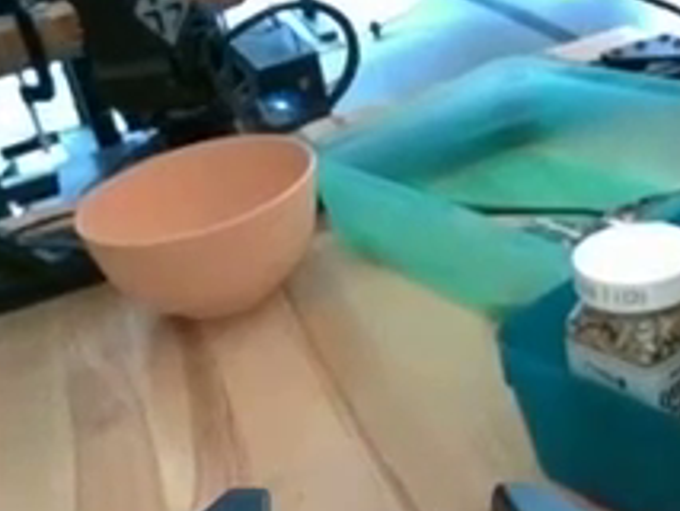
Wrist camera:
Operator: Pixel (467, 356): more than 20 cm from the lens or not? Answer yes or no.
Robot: Yes.
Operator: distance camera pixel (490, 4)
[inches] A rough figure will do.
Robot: I'd estimate 162 in.
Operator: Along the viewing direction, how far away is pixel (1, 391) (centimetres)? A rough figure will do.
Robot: 61 cm from the camera.
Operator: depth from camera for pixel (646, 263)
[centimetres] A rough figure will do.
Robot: Its depth is about 37 cm.
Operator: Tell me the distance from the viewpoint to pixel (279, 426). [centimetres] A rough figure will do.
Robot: Depth: 52 cm.
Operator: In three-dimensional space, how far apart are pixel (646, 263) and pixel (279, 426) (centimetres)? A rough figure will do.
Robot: 22 cm
